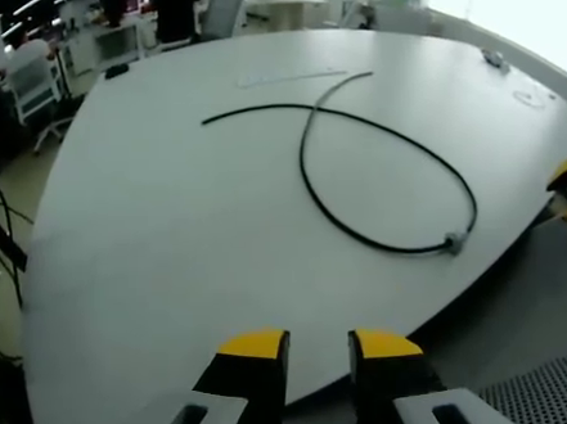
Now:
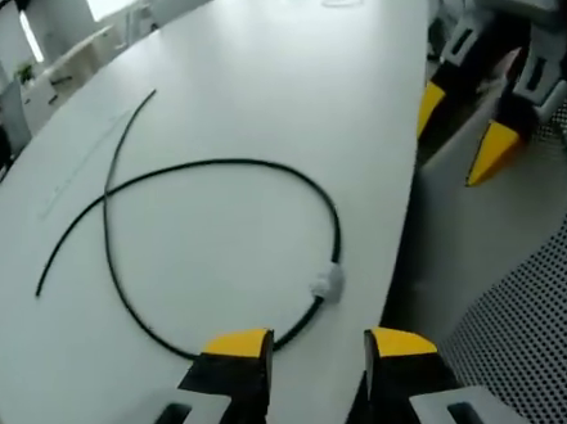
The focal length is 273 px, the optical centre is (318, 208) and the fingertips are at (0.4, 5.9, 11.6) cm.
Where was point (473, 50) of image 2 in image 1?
out of view
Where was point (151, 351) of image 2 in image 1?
[316, 219]
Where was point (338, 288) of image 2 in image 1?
[459, 247]
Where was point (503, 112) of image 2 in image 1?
out of view
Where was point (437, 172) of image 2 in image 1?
[545, 227]
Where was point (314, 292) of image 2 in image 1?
[448, 236]
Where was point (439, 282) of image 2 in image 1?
[519, 283]
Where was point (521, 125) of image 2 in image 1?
out of view
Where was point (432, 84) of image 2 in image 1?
out of view
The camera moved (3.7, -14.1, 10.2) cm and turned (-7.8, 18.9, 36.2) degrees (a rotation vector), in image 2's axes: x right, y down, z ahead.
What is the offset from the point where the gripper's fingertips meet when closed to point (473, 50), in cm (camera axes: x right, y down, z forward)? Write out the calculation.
In image 1: out of view, so can't triangulate
Depth ≈ 14.9 cm
Right of the camera ≈ 11.2 cm
Down from the camera ≈ -11.4 cm
From the fingertips = (right, down, depth) − fingertips = (11.2, -11.4, 14.9) − (0.4, 5.9, 11.6) = (10.8, -17.3, 3.3) cm
Would the fingertips close on that exact spot? no
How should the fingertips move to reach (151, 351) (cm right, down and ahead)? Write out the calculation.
In image 1: (316, 219)
Lens distortion: too large to triangulate
Depth ≈ 20.1 cm
Right of the camera ≈ -16.2 cm
Down from the camera ≈ 13.8 cm
From the fingertips = (right, down, depth) − fingertips = (-16.2, 13.8, 20.1) − (0.4, 5.9, 11.6) = (-16.6, 7.9, 8.5) cm
Would the fingertips close on that exact spot? no
